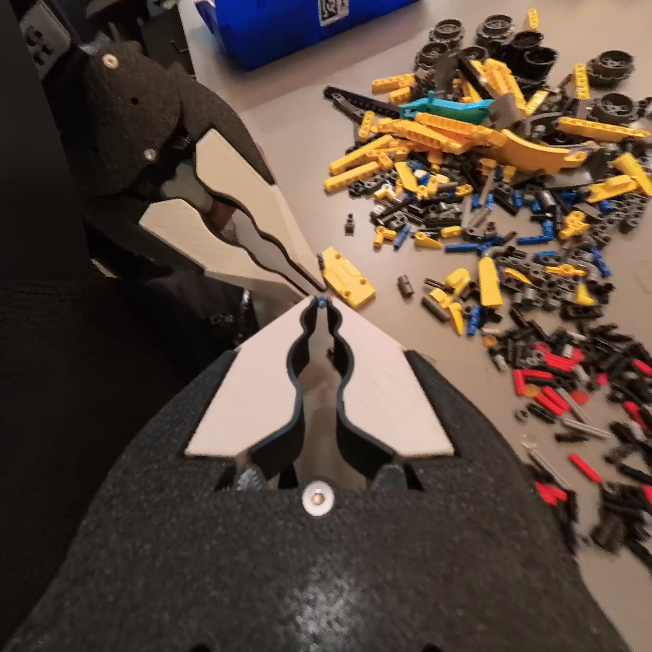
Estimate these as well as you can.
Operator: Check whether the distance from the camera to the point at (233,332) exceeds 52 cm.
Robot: No.
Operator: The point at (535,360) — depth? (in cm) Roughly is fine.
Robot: 18 cm.
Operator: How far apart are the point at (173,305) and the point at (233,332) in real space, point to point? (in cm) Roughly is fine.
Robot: 7 cm.
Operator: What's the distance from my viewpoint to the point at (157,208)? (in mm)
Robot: 144 mm.
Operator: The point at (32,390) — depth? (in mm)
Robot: 162 mm.
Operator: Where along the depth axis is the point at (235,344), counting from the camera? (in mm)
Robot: 229 mm.
